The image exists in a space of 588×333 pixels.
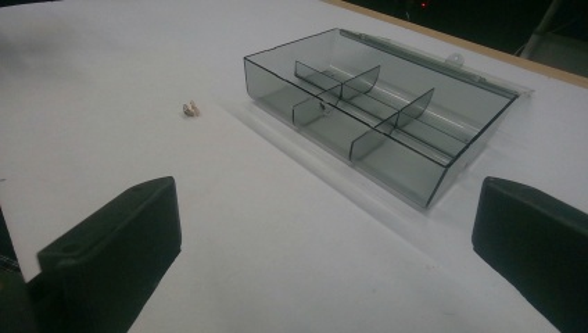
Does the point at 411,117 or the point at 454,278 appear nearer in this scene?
the point at 454,278

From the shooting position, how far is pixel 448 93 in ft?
0.853

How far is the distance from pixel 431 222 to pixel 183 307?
0.500 ft

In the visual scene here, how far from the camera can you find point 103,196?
192 millimetres

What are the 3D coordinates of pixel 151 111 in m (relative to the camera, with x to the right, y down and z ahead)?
(-0.125, -0.048, 0.265)

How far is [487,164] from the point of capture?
9.30 inches

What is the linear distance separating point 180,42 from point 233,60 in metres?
0.086

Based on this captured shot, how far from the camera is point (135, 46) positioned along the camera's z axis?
0.366 m

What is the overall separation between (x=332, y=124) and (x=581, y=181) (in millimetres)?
195

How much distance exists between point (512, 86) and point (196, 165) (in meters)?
0.341

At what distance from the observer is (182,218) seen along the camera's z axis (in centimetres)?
18.4

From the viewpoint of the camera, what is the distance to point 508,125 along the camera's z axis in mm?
277

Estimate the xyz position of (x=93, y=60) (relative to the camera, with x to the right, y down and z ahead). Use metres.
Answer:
(-0.223, -0.118, 0.334)

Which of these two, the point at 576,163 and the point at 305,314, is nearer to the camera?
the point at 305,314

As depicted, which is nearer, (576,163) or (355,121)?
(355,121)

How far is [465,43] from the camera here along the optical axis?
0.421 metres

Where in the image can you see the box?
(377, 115)

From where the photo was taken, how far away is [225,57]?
0.356m
